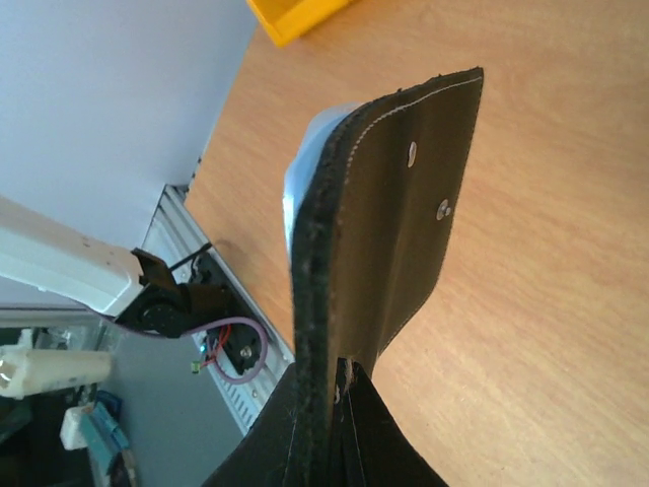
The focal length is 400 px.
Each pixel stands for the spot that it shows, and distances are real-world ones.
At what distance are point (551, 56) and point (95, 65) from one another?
1.952ft

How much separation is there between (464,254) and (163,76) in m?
0.566

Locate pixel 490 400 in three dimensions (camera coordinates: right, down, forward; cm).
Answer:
(12.6, 12.0, 29.7)

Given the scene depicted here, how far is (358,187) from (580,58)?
0.295 metres

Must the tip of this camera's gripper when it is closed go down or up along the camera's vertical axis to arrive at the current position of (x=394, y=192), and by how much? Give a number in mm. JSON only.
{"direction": "up", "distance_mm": 47}

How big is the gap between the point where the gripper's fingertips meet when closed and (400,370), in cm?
27.9

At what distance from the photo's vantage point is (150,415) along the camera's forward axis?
668mm

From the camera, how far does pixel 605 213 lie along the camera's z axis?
262 millimetres

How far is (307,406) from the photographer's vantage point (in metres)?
0.068

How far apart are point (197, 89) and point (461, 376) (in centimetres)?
61.7

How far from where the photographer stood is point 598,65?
27.7 centimetres

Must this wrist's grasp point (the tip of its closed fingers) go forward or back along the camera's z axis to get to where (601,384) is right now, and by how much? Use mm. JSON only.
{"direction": "forward", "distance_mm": 155}

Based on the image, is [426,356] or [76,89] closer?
[426,356]

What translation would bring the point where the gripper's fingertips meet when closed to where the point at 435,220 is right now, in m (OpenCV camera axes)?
(0.046, -0.042, 0.066)

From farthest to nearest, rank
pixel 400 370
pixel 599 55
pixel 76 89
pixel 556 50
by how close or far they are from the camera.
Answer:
pixel 76 89, pixel 400 370, pixel 556 50, pixel 599 55

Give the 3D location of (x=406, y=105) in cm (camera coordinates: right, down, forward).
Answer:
(2.2, -3.5, 10.3)

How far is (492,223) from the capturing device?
31.4 cm

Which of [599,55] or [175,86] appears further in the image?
[175,86]

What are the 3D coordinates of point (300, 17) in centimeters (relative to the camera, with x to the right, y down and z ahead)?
(-2.5, -26.1, 46.4)

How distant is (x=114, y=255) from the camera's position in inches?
16.35

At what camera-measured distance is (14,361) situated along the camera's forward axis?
68.2cm

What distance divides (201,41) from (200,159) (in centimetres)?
19.4

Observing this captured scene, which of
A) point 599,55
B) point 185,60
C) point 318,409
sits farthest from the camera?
point 185,60

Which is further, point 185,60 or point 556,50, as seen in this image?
point 185,60

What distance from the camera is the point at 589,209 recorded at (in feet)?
0.881

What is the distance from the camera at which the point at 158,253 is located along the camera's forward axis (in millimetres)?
733

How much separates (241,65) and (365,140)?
60.6 cm
